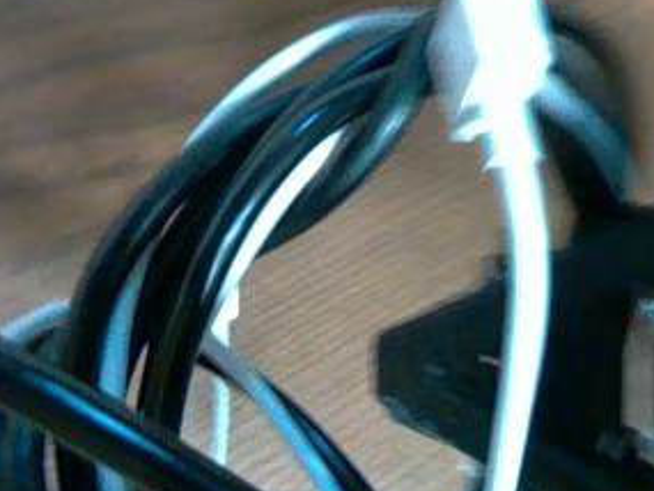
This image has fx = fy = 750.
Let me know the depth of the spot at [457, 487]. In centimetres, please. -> 30.8 centimetres, roughly.
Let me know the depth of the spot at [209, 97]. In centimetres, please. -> 29.6 centimetres, roughly.
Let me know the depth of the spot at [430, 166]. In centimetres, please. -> 33.1 centimetres, roughly.
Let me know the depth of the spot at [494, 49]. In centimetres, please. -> 9.7 centimetres, roughly.
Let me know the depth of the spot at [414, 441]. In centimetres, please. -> 30.3 centimetres, roughly.
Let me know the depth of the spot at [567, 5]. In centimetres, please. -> 38.2 centimetres, roughly.
